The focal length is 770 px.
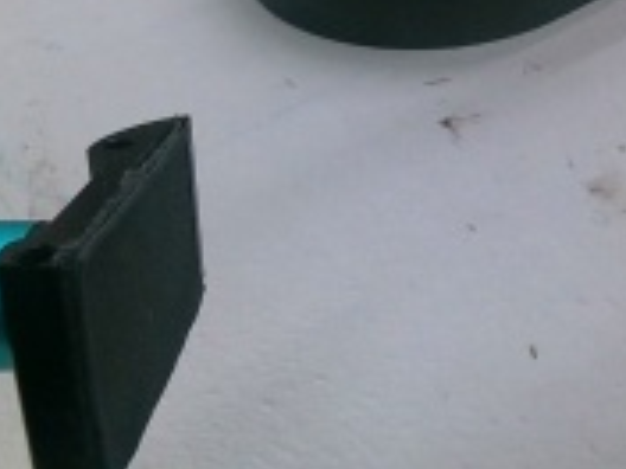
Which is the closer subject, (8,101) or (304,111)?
(304,111)

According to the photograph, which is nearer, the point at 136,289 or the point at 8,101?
the point at 136,289

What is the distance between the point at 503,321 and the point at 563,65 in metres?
0.106

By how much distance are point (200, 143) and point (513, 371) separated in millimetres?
122

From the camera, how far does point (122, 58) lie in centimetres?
28.3

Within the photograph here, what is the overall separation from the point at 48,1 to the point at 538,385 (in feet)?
0.825

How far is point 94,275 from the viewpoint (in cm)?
7.8

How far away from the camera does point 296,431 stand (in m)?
0.175

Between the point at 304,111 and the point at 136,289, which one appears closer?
the point at 136,289

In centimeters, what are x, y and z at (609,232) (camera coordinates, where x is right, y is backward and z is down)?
(7.9, -19.9, 0.0)

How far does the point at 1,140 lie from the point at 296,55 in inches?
4.00

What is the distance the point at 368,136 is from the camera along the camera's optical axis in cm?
23.7

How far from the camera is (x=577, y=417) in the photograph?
16.7cm

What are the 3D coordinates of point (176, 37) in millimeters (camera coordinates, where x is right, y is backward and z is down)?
(-51, -289, -74)

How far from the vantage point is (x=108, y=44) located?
0.954 feet

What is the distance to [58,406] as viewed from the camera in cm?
7.9

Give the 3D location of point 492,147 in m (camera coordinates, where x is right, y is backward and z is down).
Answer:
(0.054, -0.226, -0.026)

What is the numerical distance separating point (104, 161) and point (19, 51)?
0.740 feet

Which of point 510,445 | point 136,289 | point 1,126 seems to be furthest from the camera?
point 1,126

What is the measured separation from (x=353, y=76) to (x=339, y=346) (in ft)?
0.351

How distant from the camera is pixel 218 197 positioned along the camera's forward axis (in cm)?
22.8

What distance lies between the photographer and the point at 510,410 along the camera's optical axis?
170 mm

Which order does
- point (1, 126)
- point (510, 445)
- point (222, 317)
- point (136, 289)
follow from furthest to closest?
point (1, 126), point (222, 317), point (510, 445), point (136, 289)
